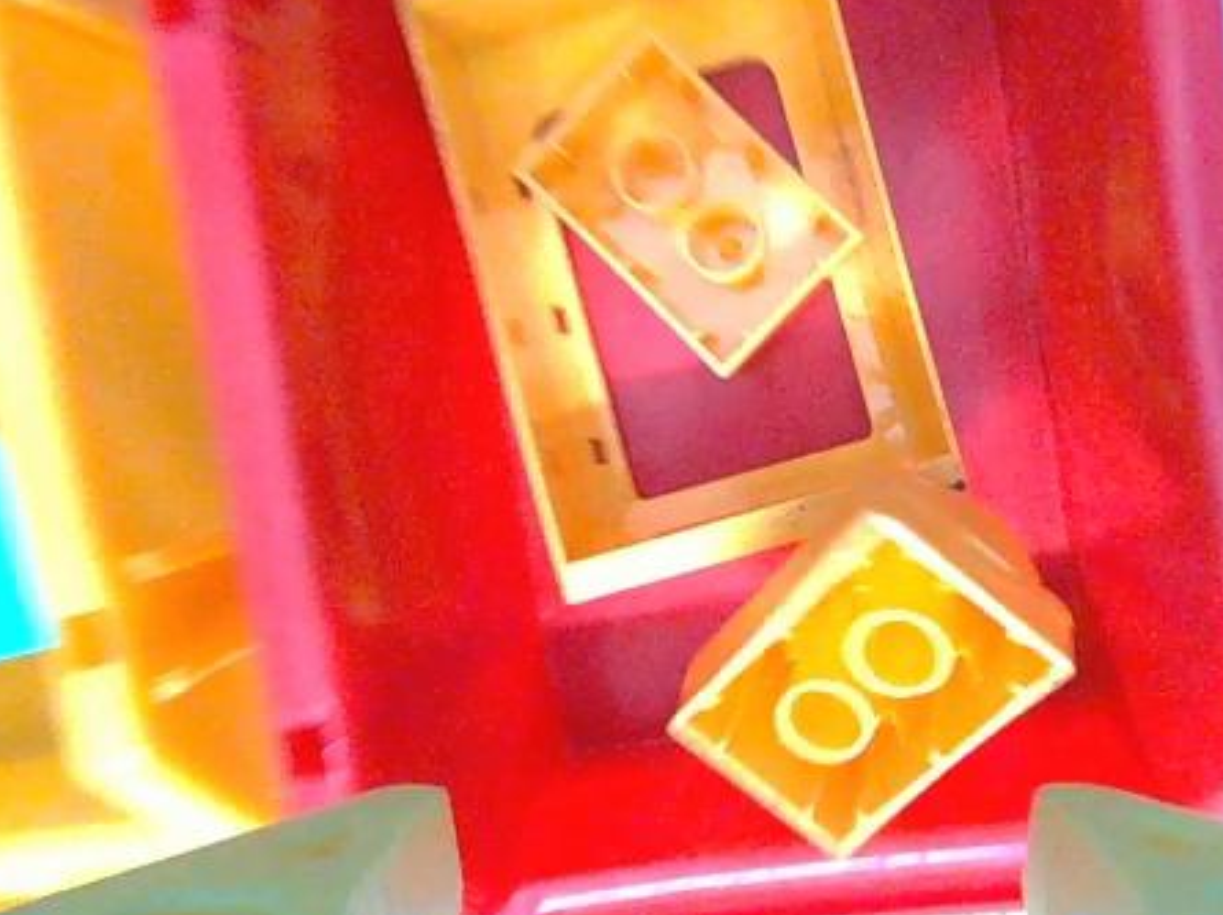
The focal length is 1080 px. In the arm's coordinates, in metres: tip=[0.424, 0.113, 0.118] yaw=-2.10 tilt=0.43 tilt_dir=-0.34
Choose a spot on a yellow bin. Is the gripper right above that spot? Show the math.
Yellow bin: pixel (144, 457)
Going straight down, the gripper lands at: (772, 683)
Error right in the picture ≈ -0.082 m
Error up in the picture ≈ 0.032 m
Picture right, in the arm's axes = (cos(yaw), sin(yaw)) = (cos(-2.10), sin(-2.10)) = (-0.505, -0.863)
Picture up, in the arm's axes = (-sin(yaw), cos(yaw)) = (0.863, -0.505)
Move = error right * picture right + error up * picture up = -0.082 * (-0.505, -0.863) + 0.032 * (0.863, -0.505) = (0.069, 0.055) m
Goal = tip + move = (0.424, 0.113) + (0.069, 0.055) = (0.493, 0.168) m
Distance to move = sqrt(0.069^2 + 0.055^2) = 0.088 m
Lined up (within 0.02 m)? 0.088 >= 0.02, so no
